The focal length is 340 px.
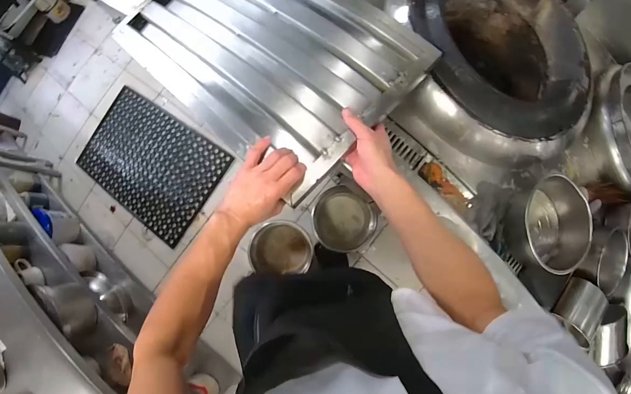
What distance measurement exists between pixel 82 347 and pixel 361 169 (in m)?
0.988

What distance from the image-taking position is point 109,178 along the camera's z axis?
1.481m

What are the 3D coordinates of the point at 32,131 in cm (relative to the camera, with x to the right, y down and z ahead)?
(-179.9, -47.4, 157.6)

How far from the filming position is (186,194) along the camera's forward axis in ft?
4.779

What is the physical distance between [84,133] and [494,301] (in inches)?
76.29

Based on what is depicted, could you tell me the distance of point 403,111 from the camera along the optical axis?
698 mm

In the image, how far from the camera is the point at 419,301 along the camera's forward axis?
1.352 ft

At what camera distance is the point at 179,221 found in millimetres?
1434

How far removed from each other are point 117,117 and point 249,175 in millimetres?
1432

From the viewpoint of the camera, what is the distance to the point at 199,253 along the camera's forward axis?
43.9 centimetres

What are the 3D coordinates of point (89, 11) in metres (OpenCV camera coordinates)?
(-1.426, -1.305, 1.618)

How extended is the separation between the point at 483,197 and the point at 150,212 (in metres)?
1.377

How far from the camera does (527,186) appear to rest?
2.209 ft

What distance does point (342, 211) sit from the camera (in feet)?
4.512

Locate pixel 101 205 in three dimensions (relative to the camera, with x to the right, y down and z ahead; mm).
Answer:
(-1081, 28, 1461)

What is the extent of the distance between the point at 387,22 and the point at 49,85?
2.133 meters

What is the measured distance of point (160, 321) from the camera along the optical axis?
0.354 metres

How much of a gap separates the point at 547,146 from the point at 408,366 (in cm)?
61.9
